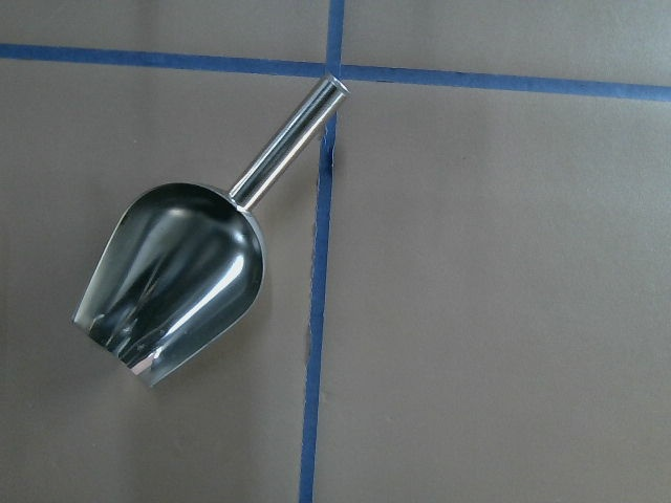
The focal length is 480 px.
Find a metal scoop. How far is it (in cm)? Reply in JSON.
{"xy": [178, 275], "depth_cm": 31.1}
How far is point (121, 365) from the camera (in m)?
0.35
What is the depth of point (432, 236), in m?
0.34
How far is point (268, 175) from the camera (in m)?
0.29
